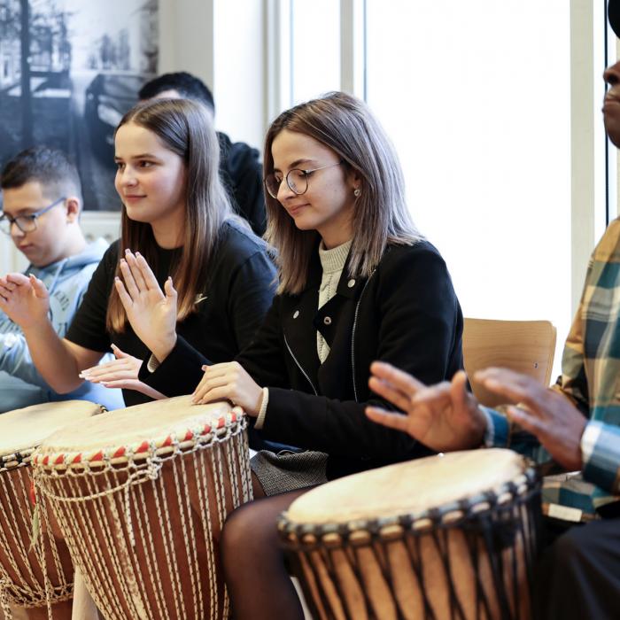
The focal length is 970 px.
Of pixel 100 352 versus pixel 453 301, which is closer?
pixel 453 301

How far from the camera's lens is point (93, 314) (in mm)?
3002

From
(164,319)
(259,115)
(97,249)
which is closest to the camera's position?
(164,319)

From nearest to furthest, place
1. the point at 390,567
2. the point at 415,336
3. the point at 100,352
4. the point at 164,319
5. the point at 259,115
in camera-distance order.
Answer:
the point at 390,567 < the point at 415,336 < the point at 164,319 < the point at 100,352 < the point at 259,115

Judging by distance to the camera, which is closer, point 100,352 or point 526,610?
point 526,610

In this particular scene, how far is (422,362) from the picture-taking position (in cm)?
201

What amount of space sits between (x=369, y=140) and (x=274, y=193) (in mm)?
287

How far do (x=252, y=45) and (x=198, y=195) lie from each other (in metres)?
2.39

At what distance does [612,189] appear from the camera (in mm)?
2760

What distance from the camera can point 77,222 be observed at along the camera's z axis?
3713mm

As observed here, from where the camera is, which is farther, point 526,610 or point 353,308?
point 353,308

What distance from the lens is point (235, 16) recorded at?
4.93 m

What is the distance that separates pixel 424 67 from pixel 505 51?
53 centimetres

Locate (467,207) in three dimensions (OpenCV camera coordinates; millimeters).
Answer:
(562, -365, 3480)

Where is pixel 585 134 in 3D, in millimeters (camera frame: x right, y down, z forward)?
(775, -496, 2746)

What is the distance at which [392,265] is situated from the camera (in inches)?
83.8

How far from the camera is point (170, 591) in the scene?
6.75 feet

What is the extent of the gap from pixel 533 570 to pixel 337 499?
1.05ft

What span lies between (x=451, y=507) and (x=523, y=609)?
0.25m

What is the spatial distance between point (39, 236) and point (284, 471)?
5.59 feet

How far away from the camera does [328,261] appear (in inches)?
92.4

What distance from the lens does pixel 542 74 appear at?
9.97 feet

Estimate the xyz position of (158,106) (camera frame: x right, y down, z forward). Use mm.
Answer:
(-440, -592, 2838)
